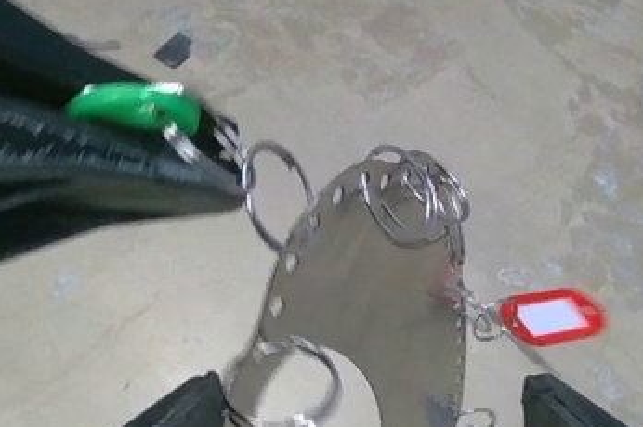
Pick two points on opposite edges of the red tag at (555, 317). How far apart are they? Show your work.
True size ≈ 5.7 cm
Edges: (505, 324), (603, 311)
Size in pixels = √((603 − 505)² + (324 − 311)²) = 99 px
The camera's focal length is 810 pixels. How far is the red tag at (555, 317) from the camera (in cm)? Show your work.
Depth = focal length × true size ÷ size in pixels = 810 × 5.7 ÷ 99 = 46.6 cm
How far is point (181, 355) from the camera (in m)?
0.47
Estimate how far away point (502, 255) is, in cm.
48.6
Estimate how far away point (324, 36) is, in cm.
58.4
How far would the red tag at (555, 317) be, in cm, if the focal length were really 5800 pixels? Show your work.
Depth = focal length × true size ÷ size in pixels = 5800 × 5.7 ÷ 99 = 333.9 cm
